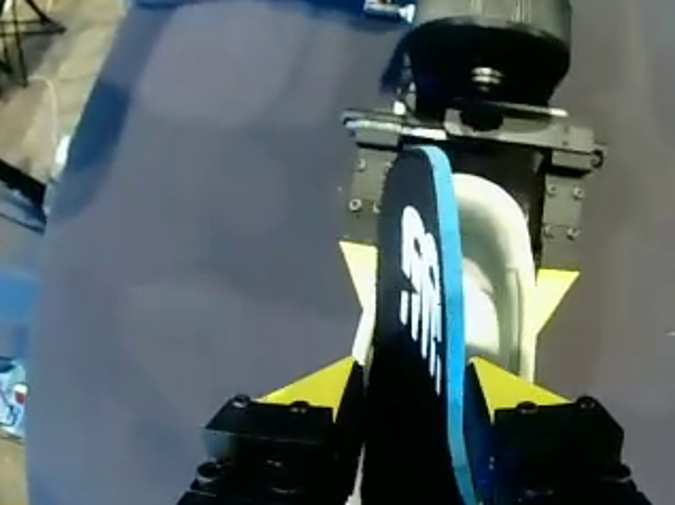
<question>Which is closest to the camera between the surface at x=635, y=124 and the surface at x=213, y=164?</question>
<answer>The surface at x=635, y=124 is closer.</answer>
<question>What's the length of the vector from the surface at x=665, y=444 to the surface at x=213, y=164?</question>
<answer>Roughly 35.9 cm in a straight line.</answer>
<question>Give me the depth of the surface at x=226, y=126.</question>
<answer>It's about 32.2 cm away.</answer>
<question>If I'm looking through this camera, how far away is the surface at x=665, y=444?</question>
<answer>Maybe 19.9 cm.</answer>
